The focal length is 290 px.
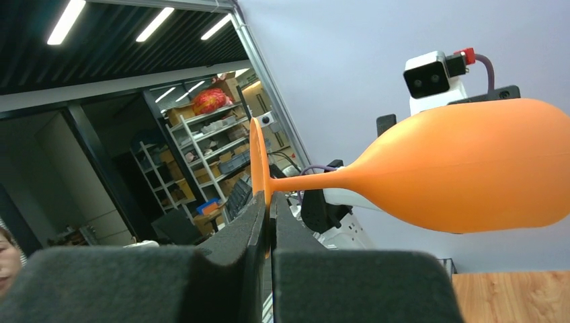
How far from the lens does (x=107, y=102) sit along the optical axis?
4.060 m

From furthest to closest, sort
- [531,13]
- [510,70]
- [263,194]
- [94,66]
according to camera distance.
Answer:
[94,66], [510,70], [531,13], [263,194]

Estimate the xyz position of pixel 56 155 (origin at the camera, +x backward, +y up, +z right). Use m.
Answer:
(-3.941, 0.064, -3.106)

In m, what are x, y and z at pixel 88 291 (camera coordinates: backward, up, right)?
(-0.031, -0.014, -0.021)

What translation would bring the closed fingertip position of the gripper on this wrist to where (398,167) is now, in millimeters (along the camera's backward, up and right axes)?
(-2, 15, 67)

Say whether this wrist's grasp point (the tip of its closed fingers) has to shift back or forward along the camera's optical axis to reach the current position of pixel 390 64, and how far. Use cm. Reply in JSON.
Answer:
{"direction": "forward", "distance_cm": 55.3}

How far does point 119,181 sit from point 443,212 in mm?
4148

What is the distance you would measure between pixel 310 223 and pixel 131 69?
13.623 ft

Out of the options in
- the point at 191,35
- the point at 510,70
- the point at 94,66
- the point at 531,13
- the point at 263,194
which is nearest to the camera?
the point at 263,194

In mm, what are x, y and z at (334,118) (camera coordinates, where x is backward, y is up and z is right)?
(-825, 117, 148)

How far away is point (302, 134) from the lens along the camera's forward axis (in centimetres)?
89.8

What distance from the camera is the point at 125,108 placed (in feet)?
14.354

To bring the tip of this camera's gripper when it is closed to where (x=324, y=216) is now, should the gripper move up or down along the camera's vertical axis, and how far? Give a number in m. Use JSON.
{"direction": "down", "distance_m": 0.086}

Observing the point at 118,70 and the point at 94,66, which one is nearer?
the point at 94,66

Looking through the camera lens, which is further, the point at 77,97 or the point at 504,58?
the point at 77,97

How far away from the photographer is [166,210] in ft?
14.354

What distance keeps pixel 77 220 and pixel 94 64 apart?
2317mm

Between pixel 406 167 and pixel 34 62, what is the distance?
3733 millimetres

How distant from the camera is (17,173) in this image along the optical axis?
3.833 meters

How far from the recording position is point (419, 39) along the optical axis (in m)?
0.653

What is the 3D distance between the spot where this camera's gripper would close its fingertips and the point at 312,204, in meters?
0.406

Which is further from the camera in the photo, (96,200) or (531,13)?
(96,200)

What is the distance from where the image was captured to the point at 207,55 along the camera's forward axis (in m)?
4.705

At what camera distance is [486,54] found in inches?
23.76

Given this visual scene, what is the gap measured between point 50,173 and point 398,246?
4897mm

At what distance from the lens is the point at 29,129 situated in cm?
388.4

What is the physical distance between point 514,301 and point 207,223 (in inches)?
153.89
